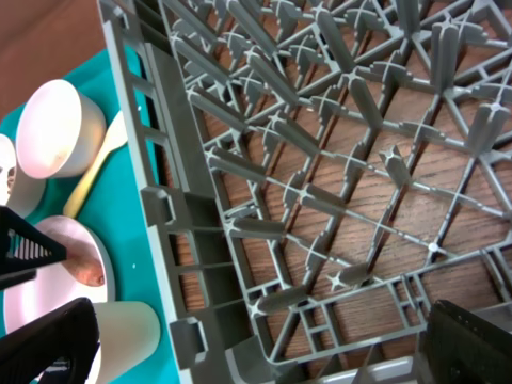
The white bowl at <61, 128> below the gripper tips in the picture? No.
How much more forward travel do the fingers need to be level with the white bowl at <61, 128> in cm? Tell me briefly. Estimated 33.5 cm.
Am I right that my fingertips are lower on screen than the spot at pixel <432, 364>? No.
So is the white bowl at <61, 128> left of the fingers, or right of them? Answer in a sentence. Pretty sure it's left.
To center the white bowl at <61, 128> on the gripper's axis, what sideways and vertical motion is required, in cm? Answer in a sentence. Move the gripper 24.3 cm left and 3.3 cm down.
